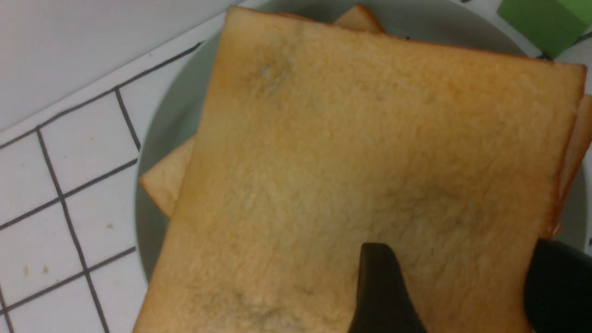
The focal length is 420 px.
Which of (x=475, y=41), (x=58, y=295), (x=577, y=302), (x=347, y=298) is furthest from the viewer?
(x=58, y=295)

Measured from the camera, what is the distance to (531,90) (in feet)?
0.411

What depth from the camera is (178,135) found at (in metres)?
0.196

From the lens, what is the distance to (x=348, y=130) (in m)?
0.133

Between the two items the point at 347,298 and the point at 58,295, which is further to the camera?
the point at 58,295

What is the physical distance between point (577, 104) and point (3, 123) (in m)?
0.274

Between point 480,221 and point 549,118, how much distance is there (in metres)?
0.037

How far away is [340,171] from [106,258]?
0.485 feet

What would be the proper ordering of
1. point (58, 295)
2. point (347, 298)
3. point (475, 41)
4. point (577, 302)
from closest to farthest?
point (577, 302)
point (347, 298)
point (475, 41)
point (58, 295)

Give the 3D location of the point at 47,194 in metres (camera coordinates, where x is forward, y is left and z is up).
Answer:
(0.228, 0.136, -0.013)

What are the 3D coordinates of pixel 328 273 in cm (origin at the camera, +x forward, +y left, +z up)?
(12.7, -0.9, -3.1)

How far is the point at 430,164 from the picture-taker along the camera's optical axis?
127 mm

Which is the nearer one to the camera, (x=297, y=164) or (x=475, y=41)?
(x=297, y=164)

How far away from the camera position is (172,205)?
0.171 m

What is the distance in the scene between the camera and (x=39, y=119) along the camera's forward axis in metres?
0.237

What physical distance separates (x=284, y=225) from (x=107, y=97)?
15.2 centimetres

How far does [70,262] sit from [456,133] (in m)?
0.200

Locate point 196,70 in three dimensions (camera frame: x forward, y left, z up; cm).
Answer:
(19.5, 4.7, 4.7)

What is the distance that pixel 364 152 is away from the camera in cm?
13.1

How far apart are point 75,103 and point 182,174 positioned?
0.105m

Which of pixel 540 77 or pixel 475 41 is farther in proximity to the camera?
pixel 475 41

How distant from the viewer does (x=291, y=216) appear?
0.434 feet

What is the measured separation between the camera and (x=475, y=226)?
0.121m
